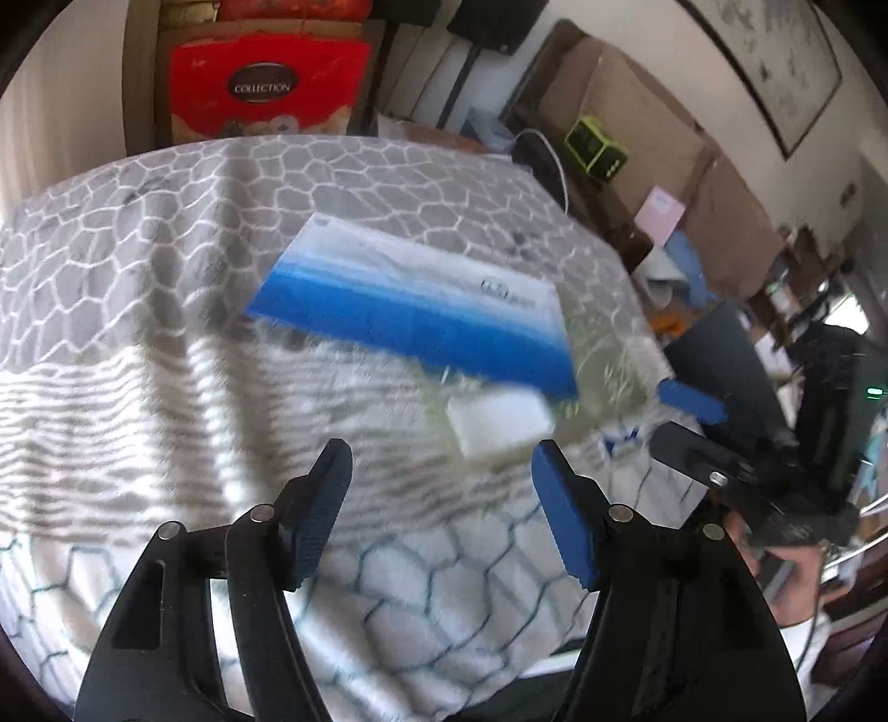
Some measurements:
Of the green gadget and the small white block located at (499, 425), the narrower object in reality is the small white block.
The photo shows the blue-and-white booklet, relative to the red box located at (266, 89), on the right.
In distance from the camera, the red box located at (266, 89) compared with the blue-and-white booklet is farther.
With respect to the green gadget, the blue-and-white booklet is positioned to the left in the frame.
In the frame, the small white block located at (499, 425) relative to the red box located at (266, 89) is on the right.
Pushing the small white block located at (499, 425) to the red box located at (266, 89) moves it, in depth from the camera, farther
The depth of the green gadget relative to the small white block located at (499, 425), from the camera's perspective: farther.
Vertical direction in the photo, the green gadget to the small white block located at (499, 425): down.
